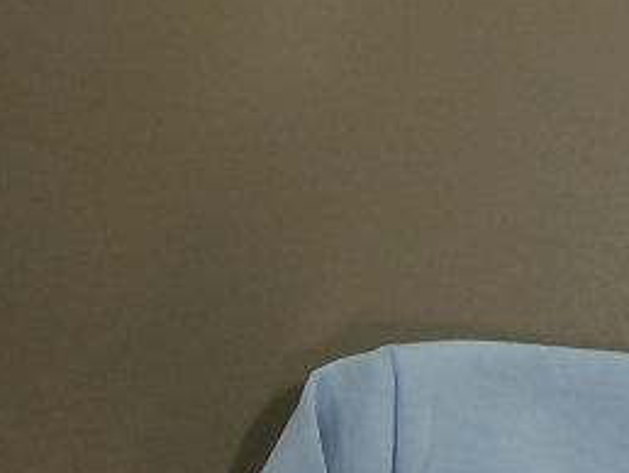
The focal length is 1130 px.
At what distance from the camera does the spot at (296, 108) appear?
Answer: 284 mm
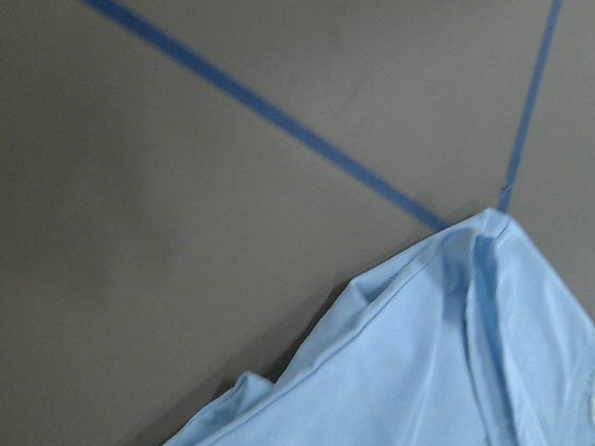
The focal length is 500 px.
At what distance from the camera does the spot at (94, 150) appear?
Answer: 223 mm
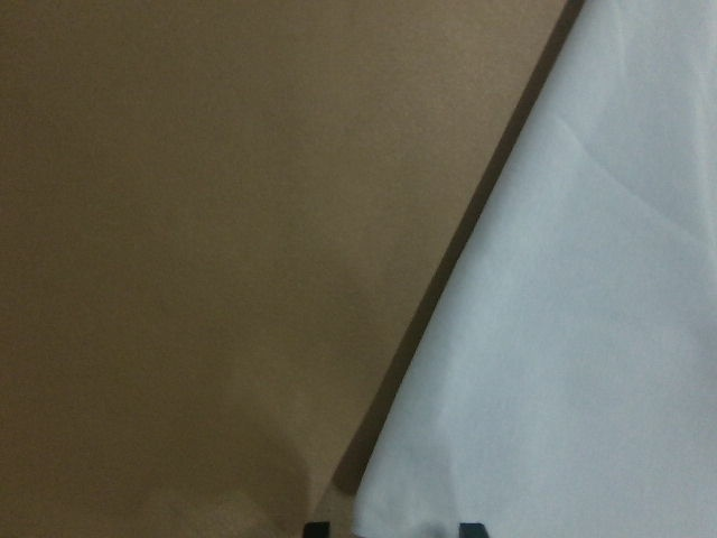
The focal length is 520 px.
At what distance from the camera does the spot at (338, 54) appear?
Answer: 186 mm
